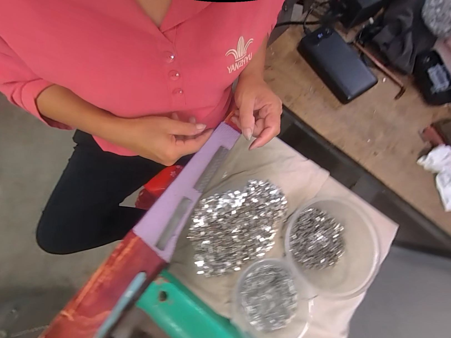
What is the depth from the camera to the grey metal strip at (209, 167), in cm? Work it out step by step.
Edges: (225, 147), (196, 190)
Actual size across the line of sight ≈ 9.9 cm
Size in pixels = √((225 - 196)² + (190 - 147)²) = 52 px
Focal length ≈ 190 px
Depth = focal length × actual size / size in pixels = 190 × 9.9 / 52 = 36.2 cm
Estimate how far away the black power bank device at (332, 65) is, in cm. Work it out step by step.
Edges: (311, 32), (362, 94)
Actual size across the line of sight ≈ 15.8 cm
Size in pixels = √((362 - 311)² + (94 - 32)²) = 80 px
Depth = focal length × actual size / size in pixels = 190 × 15.8 / 80 = 37.5 cm
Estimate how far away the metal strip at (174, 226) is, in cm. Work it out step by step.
Edges: (187, 197), (159, 249)
Actual size across the line of sight ≈ 10.8 cm
Size in pixels = √((187 - 159)² + (249 - 197)²) = 59 px
Depth = focal length × actual size / size in pixels = 190 × 10.8 / 59 = 34.8 cm
